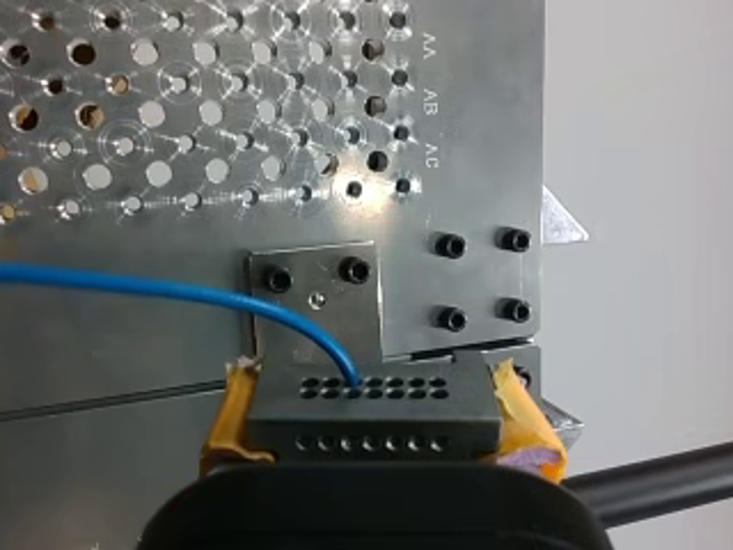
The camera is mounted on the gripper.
The distance from the camera to the spot at pixel (351,324) comes out to 26.6 centimetres.
The camera is separated from the spot at pixel (411,273) by 27.6 centimetres.
Measured from the camera, the spot at pixel (477,97) is 27.2 centimetres away.
In this image, the depth of the spot at pixel (347,340) is roughly 26.6 centimetres.
From the lens, the spot at pixel (221,273) is about 25.3 centimetres away.
The camera is separated from the spot at pixel (335,198) by 26.1 centimetres.
